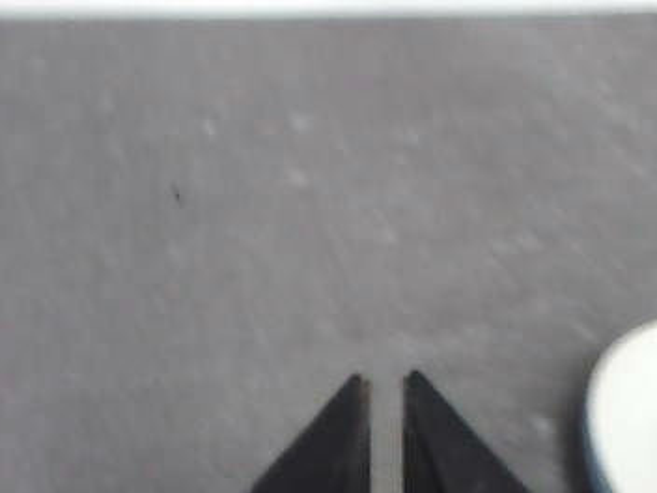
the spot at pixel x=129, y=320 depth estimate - 43.2cm
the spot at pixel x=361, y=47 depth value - 71.8cm
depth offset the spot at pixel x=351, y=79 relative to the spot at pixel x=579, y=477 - 29.9cm
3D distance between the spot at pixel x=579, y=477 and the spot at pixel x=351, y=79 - 39.1cm
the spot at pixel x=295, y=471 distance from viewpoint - 9.5cm
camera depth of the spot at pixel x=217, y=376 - 40.5cm
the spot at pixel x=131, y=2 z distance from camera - 72.8cm
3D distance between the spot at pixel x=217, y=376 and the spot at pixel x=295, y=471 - 31.6cm
